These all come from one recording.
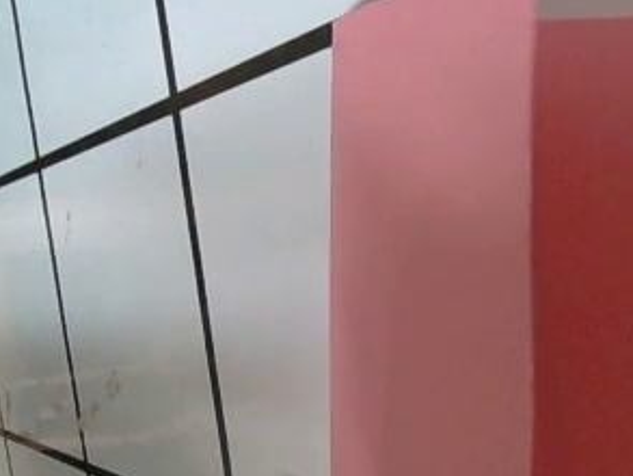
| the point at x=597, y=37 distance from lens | 4.1 in |
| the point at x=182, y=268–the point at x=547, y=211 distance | 4.4 in |
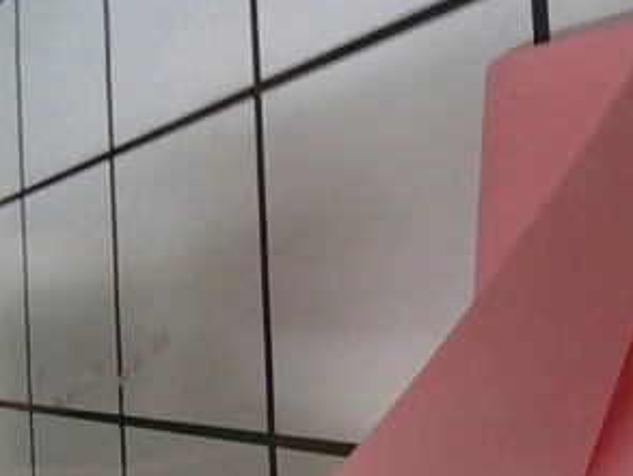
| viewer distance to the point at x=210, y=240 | 10.6 in |
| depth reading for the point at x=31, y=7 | 15.8 in |
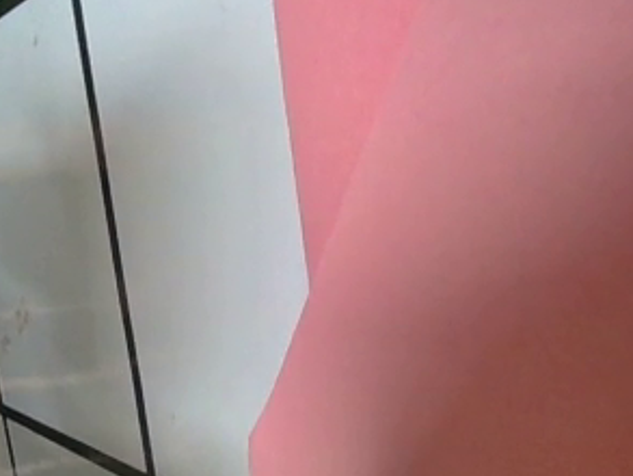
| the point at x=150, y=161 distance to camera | 5.7 in |
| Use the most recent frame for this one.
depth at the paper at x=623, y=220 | 2.7 in |
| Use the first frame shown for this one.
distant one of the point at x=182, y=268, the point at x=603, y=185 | the point at x=182, y=268 |
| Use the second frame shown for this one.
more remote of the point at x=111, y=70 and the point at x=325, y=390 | the point at x=111, y=70 |
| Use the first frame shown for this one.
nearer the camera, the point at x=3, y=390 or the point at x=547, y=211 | the point at x=547, y=211 |
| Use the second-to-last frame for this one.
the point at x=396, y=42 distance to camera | 8.0 in |
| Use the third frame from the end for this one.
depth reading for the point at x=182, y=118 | 7.7 in |
